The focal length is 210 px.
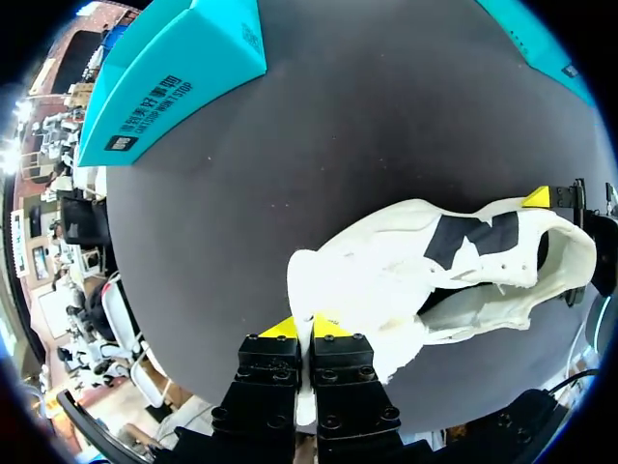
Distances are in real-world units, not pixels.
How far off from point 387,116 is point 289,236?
164 mm

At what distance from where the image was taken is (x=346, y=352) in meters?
0.075

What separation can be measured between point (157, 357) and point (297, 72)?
78.8cm

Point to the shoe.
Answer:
[474, 291]

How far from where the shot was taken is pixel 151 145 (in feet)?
0.867

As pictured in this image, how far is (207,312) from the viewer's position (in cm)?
28.9

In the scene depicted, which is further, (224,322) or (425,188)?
(224,322)

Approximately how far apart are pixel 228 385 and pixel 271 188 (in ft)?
1.335

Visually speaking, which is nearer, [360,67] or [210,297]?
[360,67]

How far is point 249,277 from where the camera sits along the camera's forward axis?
246 mm

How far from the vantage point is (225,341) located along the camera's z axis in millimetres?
291

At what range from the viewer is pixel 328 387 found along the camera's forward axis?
60 mm

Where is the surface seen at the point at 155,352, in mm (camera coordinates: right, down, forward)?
(-477, 364, 434)

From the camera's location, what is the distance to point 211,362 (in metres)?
0.323

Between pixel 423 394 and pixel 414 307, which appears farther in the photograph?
pixel 423 394

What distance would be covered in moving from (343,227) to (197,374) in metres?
0.490

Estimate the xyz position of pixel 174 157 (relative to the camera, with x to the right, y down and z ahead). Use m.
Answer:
(-0.209, -0.125, 0.254)

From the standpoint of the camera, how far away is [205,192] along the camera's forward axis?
0.245m
